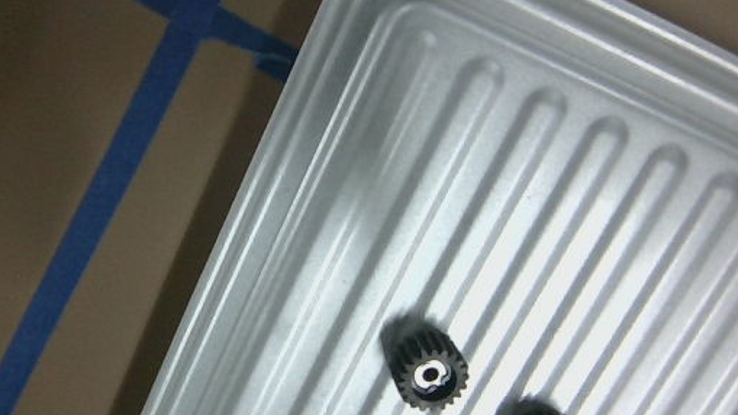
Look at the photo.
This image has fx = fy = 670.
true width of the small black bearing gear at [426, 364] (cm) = 2.1
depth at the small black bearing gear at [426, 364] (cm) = 20.0
